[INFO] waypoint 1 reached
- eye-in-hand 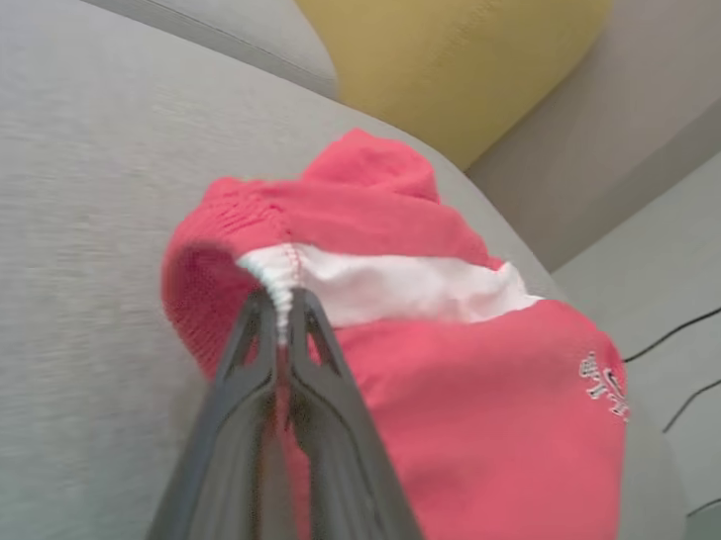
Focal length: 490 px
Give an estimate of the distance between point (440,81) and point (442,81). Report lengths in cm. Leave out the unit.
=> 0.3
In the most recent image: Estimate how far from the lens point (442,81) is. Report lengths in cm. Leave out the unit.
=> 71.1
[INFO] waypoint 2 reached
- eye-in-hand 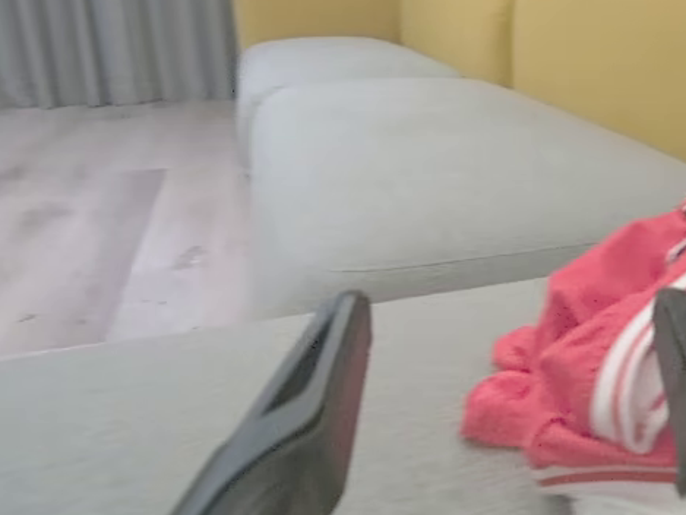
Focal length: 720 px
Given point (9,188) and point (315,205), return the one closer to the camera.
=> point (315,205)
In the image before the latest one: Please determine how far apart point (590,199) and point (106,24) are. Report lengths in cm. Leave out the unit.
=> 79.9
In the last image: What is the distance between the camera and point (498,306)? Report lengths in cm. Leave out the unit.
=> 44.9
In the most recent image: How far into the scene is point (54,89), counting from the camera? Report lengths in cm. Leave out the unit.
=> 359.5
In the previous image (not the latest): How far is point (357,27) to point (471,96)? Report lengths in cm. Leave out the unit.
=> 20.2
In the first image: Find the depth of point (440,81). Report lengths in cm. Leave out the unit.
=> 71.0
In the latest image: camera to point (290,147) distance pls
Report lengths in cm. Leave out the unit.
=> 106.3
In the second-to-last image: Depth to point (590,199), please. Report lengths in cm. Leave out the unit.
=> 86.5
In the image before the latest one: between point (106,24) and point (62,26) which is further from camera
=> point (106,24)
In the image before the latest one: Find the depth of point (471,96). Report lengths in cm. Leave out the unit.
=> 75.4
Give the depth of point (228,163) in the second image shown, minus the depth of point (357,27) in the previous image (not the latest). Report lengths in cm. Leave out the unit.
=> 172.7
